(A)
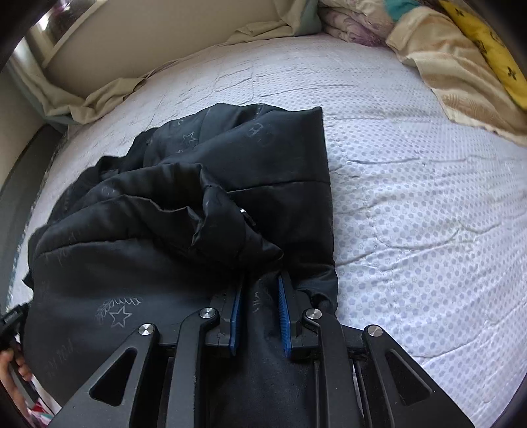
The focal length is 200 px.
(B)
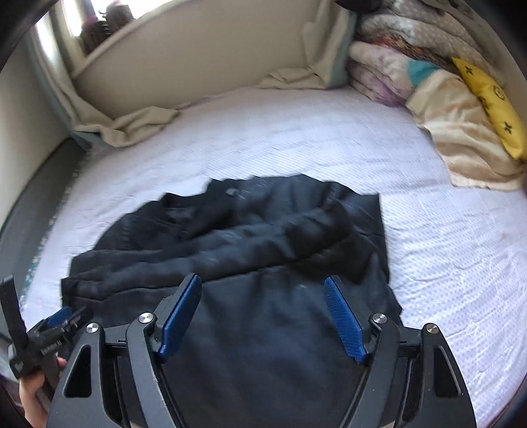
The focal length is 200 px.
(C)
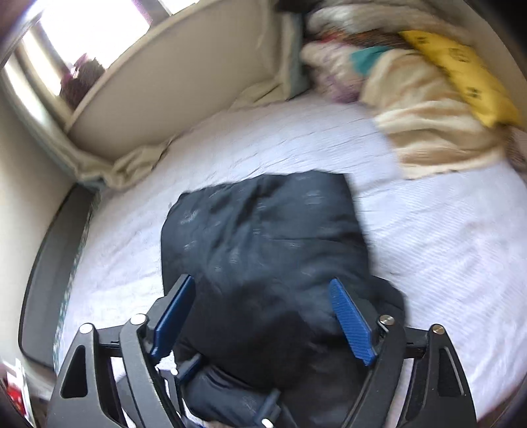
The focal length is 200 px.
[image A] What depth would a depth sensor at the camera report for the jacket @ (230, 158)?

11.9 centimetres

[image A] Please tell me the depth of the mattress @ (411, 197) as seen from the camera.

11.8 centimetres

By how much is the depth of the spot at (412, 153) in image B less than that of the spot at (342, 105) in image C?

15.3 centimetres

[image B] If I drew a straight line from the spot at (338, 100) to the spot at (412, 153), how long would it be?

29.6 centimetres

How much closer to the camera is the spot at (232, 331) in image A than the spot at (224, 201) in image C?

18.9 centimetres

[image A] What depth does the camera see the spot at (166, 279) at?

11.4 centimetres

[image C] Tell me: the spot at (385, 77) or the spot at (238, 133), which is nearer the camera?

the spot at (385, 77)

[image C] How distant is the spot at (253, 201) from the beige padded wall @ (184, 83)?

79.4 centimetres

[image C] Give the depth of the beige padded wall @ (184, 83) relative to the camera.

66.7 centimetres

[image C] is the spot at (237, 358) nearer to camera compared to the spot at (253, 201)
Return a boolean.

true

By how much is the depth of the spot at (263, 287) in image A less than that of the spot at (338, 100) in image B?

37.2 centimetres

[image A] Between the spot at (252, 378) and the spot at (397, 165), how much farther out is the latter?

6.5 centimetres

